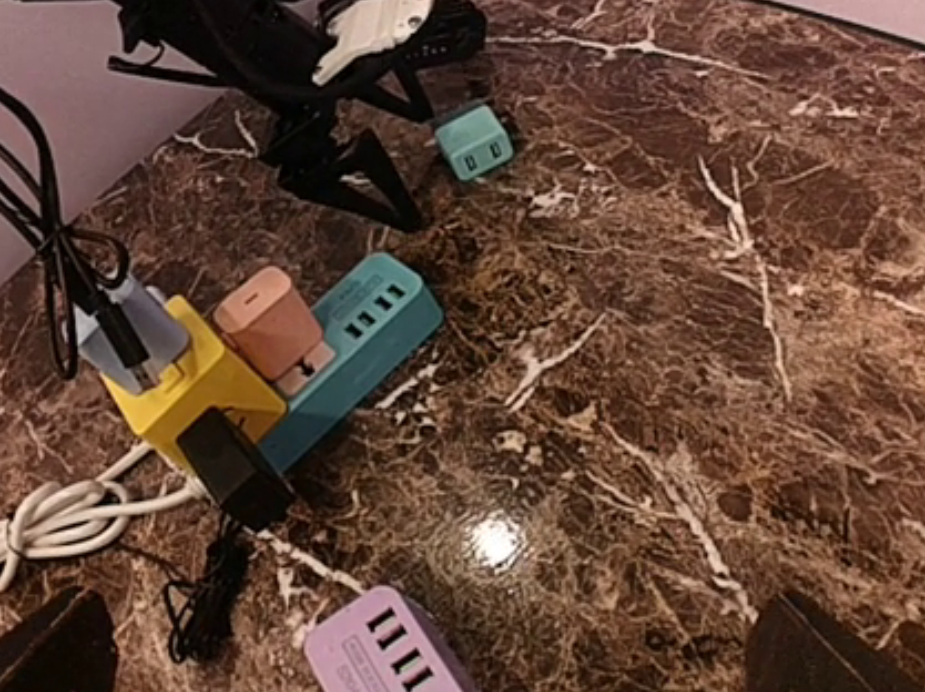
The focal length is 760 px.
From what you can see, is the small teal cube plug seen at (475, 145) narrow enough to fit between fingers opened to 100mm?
yes
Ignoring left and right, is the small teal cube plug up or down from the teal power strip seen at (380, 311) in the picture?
up
